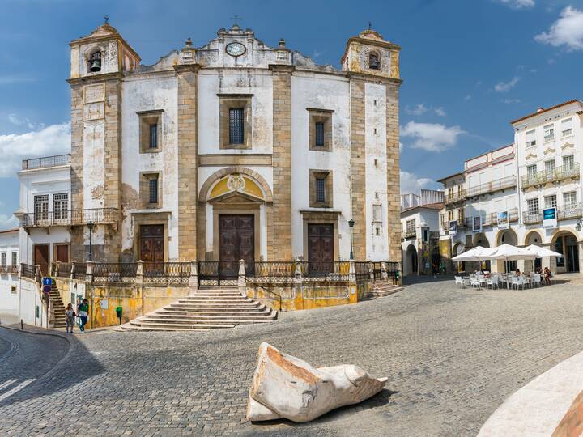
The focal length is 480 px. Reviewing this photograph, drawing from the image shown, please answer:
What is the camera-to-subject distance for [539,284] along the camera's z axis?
23859 millimetres

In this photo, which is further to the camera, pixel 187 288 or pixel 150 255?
pixel 150 255

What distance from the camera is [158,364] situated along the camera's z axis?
11.8m

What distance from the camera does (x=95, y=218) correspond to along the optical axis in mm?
26547

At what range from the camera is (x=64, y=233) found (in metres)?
28.5

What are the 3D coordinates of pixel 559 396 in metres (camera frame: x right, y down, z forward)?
(3.68, 2.44, 6.63)

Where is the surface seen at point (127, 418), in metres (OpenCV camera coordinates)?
(-2.73, 3.33, 8.03)

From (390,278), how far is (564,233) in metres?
15.3

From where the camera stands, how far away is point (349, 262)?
21.8 meters

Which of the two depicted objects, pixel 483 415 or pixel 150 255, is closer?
pixel 483 415

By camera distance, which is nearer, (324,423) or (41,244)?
(324,423)

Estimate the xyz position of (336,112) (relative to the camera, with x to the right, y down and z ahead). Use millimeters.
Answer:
(2528, -5945, 27156)

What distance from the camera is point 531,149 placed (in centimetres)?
3569

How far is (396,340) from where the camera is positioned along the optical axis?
478 inches

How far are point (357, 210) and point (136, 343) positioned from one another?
1498cm

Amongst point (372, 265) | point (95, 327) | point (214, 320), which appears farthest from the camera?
point (372, 265)

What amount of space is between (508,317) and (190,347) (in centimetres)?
916

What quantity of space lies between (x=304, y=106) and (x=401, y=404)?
69.3ft

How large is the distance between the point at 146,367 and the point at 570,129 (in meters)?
32.2

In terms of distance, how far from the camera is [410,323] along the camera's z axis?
1440cm

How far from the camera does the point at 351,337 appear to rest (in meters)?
13.1

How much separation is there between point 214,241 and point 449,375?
61.3ft

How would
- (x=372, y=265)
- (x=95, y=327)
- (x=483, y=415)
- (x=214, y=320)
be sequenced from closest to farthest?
(x=483, y=415)
(x=214, y=320)
(x=95, y=327)
(x=372, y=265)
